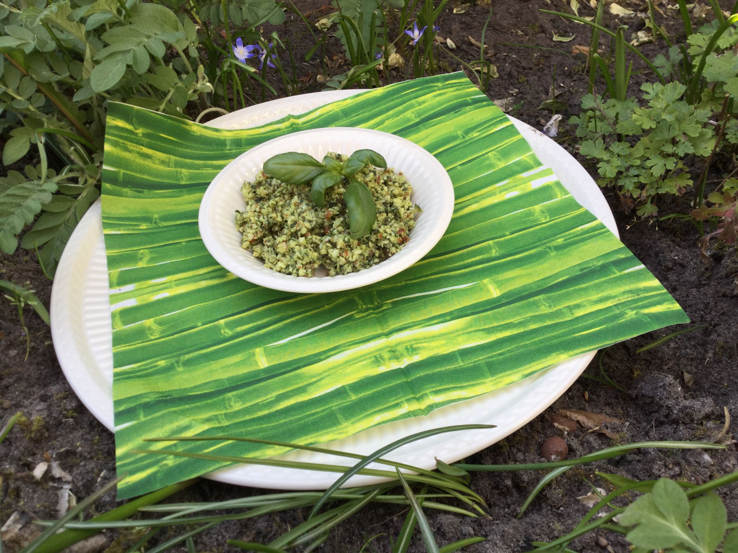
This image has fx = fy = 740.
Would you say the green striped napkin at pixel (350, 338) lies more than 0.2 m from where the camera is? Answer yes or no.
yes
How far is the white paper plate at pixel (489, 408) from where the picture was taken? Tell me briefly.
Depth: 0.419 m.
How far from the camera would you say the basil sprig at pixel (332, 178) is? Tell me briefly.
Looks like 0.455 m.
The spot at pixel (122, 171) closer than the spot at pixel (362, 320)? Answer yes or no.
no
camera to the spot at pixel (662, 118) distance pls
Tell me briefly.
0.497 m or so.
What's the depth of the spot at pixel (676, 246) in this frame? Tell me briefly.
Maybe 0.520 m.
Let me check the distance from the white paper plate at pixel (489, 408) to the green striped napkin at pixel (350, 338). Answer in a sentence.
It's about 0.093 m.
